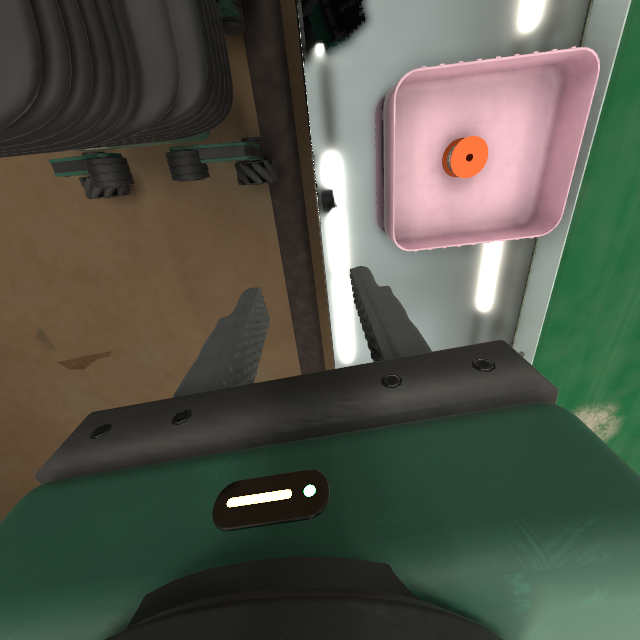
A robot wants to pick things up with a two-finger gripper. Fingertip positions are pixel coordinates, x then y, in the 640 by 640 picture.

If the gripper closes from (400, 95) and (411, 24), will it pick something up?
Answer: No

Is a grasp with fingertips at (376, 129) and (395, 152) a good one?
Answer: No

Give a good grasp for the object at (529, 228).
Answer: [[482, 101], [500, 31]]

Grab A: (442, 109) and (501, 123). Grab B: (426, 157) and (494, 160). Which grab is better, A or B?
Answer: B

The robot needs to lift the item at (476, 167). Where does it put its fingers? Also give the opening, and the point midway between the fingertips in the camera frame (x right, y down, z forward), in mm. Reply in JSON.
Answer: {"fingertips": [[455, 188], [466, 124]], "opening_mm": 58, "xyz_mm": [144, -166, 306]}

